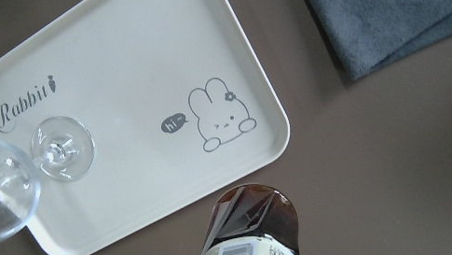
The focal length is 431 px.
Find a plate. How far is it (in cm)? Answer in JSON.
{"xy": [136, 72], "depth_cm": 43.1}
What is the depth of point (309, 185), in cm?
44.5
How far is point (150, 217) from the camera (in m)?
0.471
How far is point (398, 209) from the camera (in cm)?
44.1
